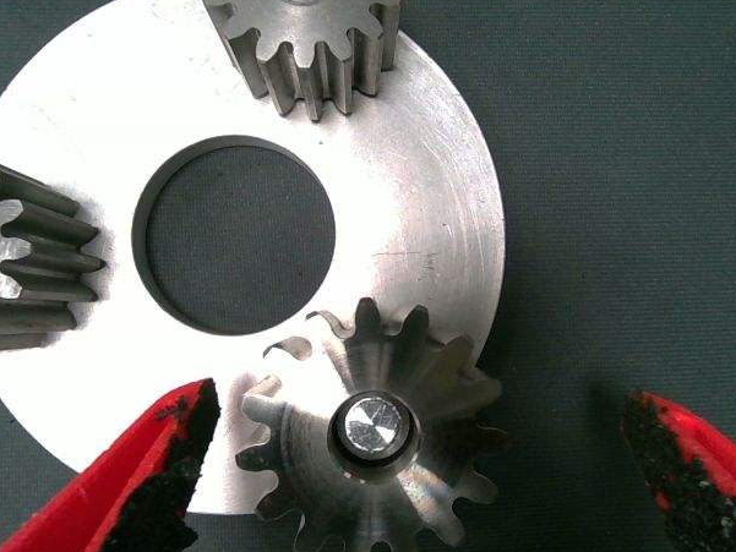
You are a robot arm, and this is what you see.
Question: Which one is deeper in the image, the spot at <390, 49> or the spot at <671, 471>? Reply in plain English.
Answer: The spot at <390, 49> is the farther one.

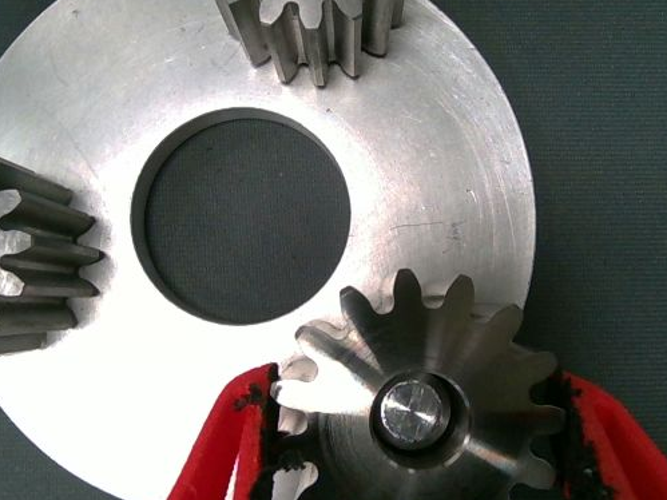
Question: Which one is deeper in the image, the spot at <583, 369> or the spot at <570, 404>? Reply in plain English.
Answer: The spot at <583, 369> is the farther one.

